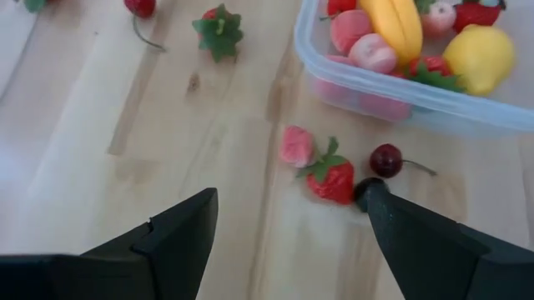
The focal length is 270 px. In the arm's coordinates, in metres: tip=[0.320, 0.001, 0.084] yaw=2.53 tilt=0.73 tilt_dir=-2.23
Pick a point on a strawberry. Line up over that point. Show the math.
Strawberry: at (331, 180)
Spot straight below the gripper: (280, 224)
Gap right in the picture ≈ 0.032 m
Gap up in the picture ≈ 0.025 m
Picture right, in the arm's axes = (cos(yaw), sin(yaw)) = (cos(2.53), sin(2.53)) = (-0.819, 0.574)
Picture up, in the arm's axes = (-sin(yaw), cos(yaw)) = (-0.574, -0.819)
Move = gap right · picture right + gap up · picture up = 0.032 · (-0.819, 0.574) + 0.025 · (-0.574, -0.819) = (-0.041, -0.002) m
Target = tip + move = (0.320, 0.001) + (-0.041, -0.002) = (0.279, -0.001) m
Distance to move = √((-0.041)² + (-0.002)²) = 0.041 m
Already lined up (within 0.02 m)? 0.041 ≥ 0.02, so no
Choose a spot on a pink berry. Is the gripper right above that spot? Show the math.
Pink berry: at (295, 145)
Spot straight below the gripper: (280, 224)
Gap right in the picture ≈ 0.010 m
Gap up in the picture ≈ 0.051 m
Picture right, in the arm's axes = (cos(yaw), sin(yaw)) = (cos(2.53), sin(2.53)) = (-0.819, 0.574)
Picture up, in the arm's axes = (-sin(yaw), cos(yaw)) = (-0.574, -0.819)
Move = gap right · picture right + gap up · picture up = 0.010 · (-0.819, 0.574) + 0.051 · (-0.574, -0.819) = (-0.037, -0.036) m
Target = tip + move = (0.320, 0.001) + (-0.037, -0.036) = (0.283, -0.035) m
Distance to move = √((-0.037)² + (-0.036)²) = 0.052 m
Lined up (within 0.02 m)? 0.052 ≥ 0.02, so no
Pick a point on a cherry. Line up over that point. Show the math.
Cherry: at (385, 160)
Spot straight below the gripper: (280, 224)
Gap right in the picture ≈ 0.072 m
Gap up in the picture ≈ 0.041 m
Picture right, in the arm's axes = (cos(yaw), sin(yaw)) = (cos(2.53), sin(2.53)) = (-0.819, 0.574)
Picture up, in the arm's axes = (-sin(yaw), cos(yaw)) = (-0.574, -0.819)
Move = gap right · picture right + gap up · picture up = 0.072 · (-0.819, 0.574) + 0.041 · (-0.574, -0.819) = (-0.083, 0.008) m
Target = tip + move = (0.320, 0.001) + (-0.083, 0.008) = (0.237, 0.009) m
Distance to move = √((-0.083)² + 0.008²) = 0.083 m
Already lined up (within 0.02 m)? 0.083 ≥ 0.02, so no
